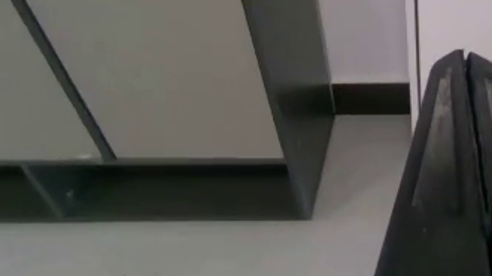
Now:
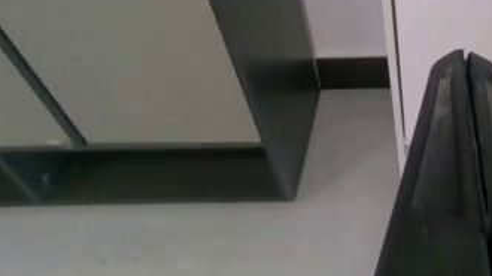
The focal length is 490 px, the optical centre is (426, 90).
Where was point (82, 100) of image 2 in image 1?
[117, 115]
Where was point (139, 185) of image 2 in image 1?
[160, 202]
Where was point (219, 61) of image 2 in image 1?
[250, 79]
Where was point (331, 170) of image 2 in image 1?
[347, 191]
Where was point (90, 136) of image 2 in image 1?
[119, 151]
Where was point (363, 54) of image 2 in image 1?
[379, 80]
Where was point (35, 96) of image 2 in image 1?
[72, 110]
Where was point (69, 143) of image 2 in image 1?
[99, 158]
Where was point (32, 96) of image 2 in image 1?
[69, 110]
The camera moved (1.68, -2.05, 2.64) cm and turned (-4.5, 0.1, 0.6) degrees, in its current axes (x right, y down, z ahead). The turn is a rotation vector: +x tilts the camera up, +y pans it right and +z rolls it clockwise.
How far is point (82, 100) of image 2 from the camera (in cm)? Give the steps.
In image 1: (117, 115)
Lens distortion: small
Without the rotation = (117, 115) rotated by (4.5, -0.1, -0.6) degrees = (116, 80)
Parallax in x = 116 − 82 = 34 px
Pixels from centre = 116 − 426 = -310 px
Depth = (focal length × move right − pixels from centre × move ahead) / parallax = (490 × 1.68 − (-310) × 2.64) / 34 = (823.2 − (-818.4)) / 34 = 1641.6 / 34 = 48.3 cm
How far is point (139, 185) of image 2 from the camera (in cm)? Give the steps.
In image 1: (160, 202)
Lens distortion: small
Without the rotation = (160, 202) rotated by (4.5, -0.1, -0.6) degrees = (164, 165)
Parallax in x = 164 − 139 = 25 px
Pixels from centre = 164 − 426 = -262 px
Depth = (focal length × move right − pixels from centre × move ahead) / parallax = (490 × 1.68 − (-262) × 2.64) / 25 = (823.2 − (-691.68)) / 25 = 1514.88 / 25 = 60.6 cm
